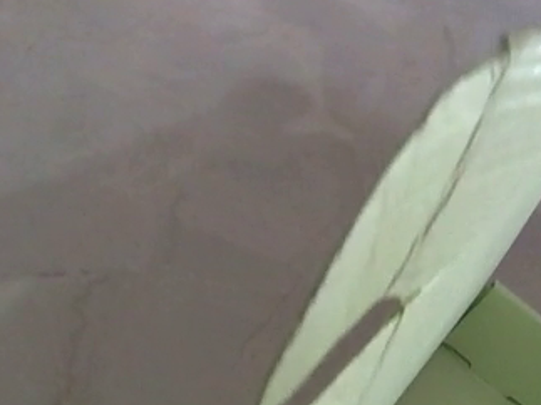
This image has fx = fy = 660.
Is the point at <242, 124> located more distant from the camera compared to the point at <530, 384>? yes
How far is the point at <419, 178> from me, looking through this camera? approx. 0.068 metres
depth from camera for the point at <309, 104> approx. 0.358 metres
